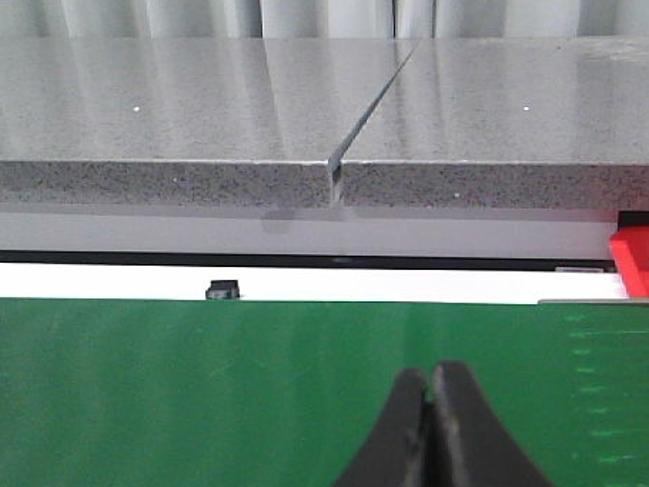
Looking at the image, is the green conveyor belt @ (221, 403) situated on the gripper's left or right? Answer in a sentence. Horizontally, the green conveyor belt @ (221, 403) is offset from the gripper to the left.
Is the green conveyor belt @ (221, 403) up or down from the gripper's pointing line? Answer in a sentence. To aim directly at the green conveyor belt @ (221, 403), the end effector must shift, in its own frame, down.
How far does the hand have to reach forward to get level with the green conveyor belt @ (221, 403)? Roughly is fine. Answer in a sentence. Moving straight along its axis, the tool tip reaches the level of the green conveyor belt @ (221, 403) after 17cm.
